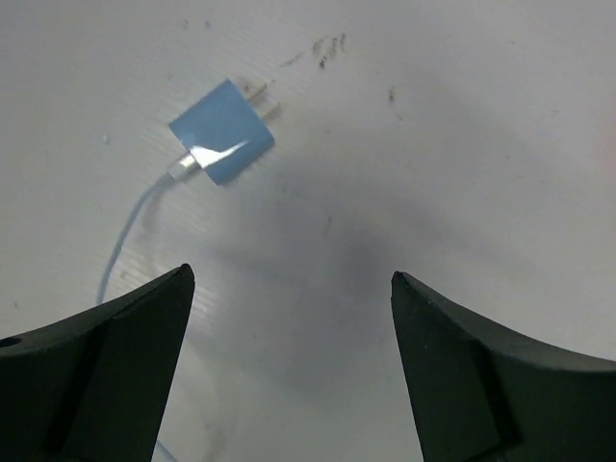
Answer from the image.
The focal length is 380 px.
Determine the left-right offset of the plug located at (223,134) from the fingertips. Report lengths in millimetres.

left 40

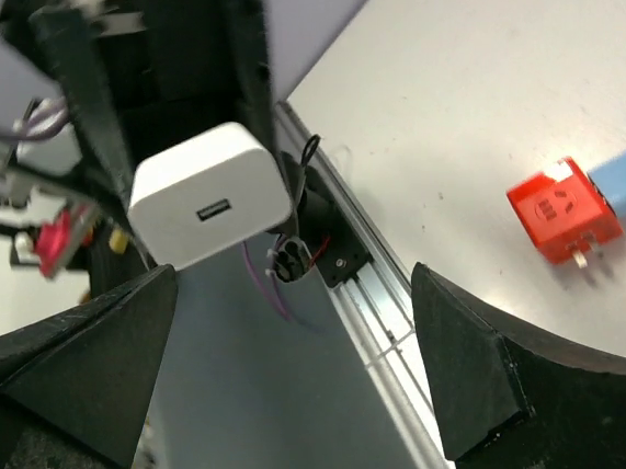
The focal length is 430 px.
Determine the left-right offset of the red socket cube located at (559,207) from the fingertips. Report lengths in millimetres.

right 207

